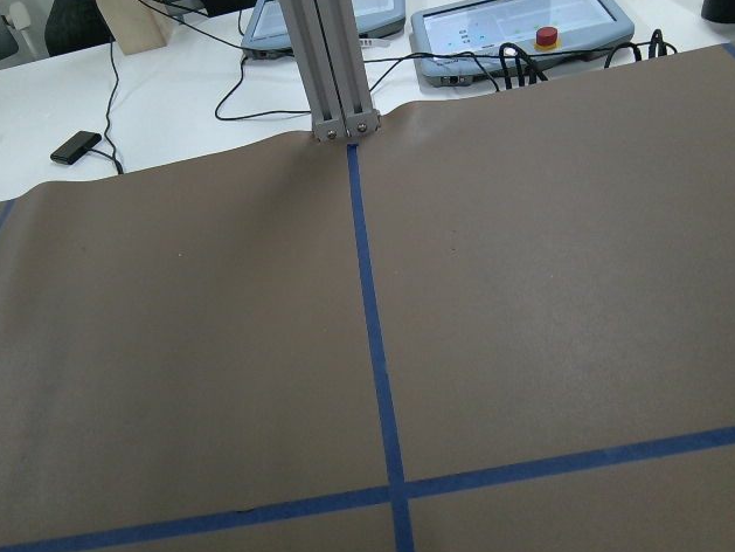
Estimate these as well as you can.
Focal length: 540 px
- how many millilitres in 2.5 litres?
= 2.5 litres is 2500 millilitres.
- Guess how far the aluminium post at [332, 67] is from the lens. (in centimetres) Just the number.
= 51.1
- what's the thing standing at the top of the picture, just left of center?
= It's a metal extrusion post, made of what looks like two profiles side by side.
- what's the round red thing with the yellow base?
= It looks like an emergency stop button on a control pendant.
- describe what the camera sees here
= A work surface covered in brown paper with crossing blue tape lines, with a metal post, cables and robot control pendants on a white table behind it.
